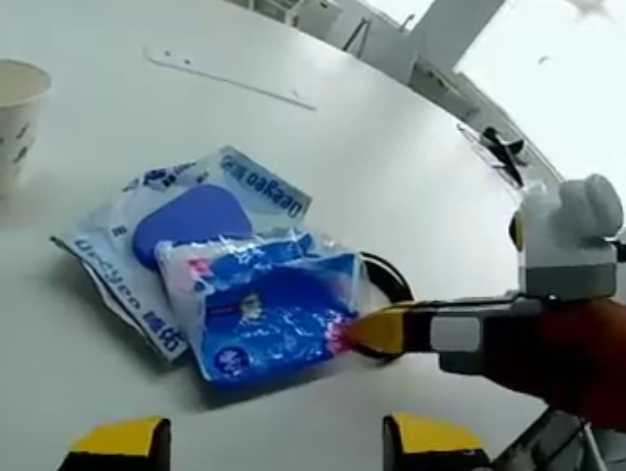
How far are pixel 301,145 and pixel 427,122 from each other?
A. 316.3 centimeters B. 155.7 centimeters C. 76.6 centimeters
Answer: C
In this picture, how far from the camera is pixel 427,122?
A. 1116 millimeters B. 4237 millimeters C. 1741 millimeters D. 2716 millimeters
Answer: A
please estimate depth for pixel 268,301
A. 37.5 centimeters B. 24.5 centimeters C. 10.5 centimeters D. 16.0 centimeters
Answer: B
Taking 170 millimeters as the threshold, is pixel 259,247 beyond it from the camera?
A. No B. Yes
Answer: B
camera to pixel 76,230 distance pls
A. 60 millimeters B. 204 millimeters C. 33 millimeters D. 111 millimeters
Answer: B
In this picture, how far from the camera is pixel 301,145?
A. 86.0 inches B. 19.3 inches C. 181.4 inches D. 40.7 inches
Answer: B
